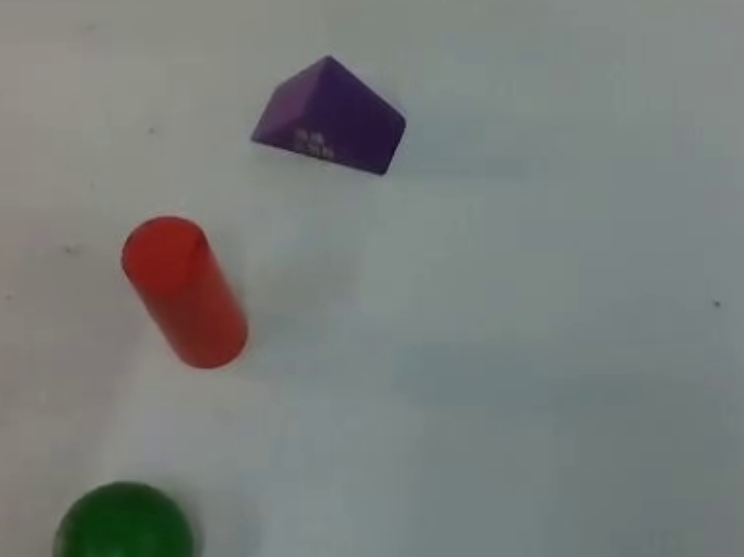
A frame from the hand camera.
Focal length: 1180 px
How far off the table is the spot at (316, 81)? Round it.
About 3 centimeters.
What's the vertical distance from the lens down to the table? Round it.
About 39 centimeters.
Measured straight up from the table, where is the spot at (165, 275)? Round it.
About 6 centimeters.
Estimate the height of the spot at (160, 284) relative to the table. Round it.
About 6 centimeters.
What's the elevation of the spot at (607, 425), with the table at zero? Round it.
About 0 centimeters.
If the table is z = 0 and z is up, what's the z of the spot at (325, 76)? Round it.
About 3 centimeters.
